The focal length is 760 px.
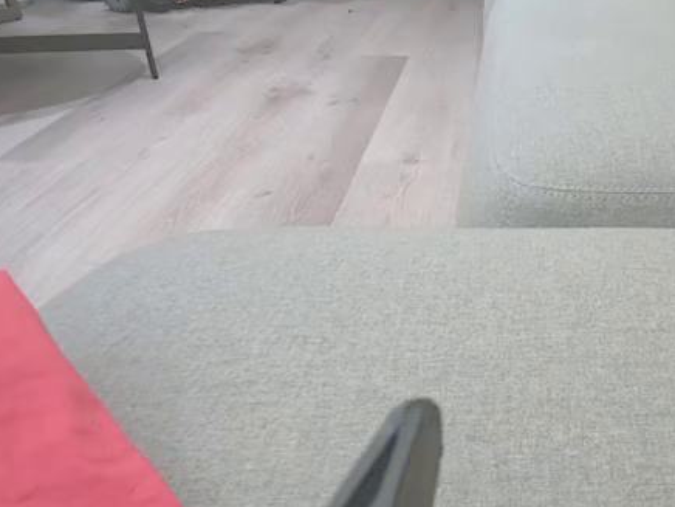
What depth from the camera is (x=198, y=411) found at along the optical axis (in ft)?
1.093

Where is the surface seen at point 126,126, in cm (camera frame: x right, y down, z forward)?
(-45.4, -27.9, 198.9)

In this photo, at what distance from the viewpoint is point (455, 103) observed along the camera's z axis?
2.005 meters

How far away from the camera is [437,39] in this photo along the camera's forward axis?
105.03 inches

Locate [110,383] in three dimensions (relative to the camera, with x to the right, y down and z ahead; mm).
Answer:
(-95, 58, 369)

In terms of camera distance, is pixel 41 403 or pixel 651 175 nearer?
pixel 41 403

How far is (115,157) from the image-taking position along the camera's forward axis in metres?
1.799

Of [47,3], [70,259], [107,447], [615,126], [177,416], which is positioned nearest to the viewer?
[107,447]

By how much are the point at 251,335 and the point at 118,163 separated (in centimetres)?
144.8

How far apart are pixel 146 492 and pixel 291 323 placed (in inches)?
5.32

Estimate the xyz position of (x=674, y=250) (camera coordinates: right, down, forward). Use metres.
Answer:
(0.191, -0.005, 0.411)

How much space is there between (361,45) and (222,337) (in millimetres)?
2381

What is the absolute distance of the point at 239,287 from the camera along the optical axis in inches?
17.18

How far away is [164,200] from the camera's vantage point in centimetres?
156.4

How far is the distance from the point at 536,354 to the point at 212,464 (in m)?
0.137

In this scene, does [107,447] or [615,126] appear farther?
[615,126]

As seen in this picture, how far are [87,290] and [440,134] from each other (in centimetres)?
138.9

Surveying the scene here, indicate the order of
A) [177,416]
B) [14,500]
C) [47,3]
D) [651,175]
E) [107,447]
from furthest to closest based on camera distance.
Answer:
[47,3], [651,175], [177,416], [107,447], [14,500]

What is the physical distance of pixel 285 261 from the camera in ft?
1.510

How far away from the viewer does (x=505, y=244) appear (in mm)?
451

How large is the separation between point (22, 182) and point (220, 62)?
0.936 metres

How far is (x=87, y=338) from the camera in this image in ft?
1.359

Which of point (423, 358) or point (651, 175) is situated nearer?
point (423, 358)
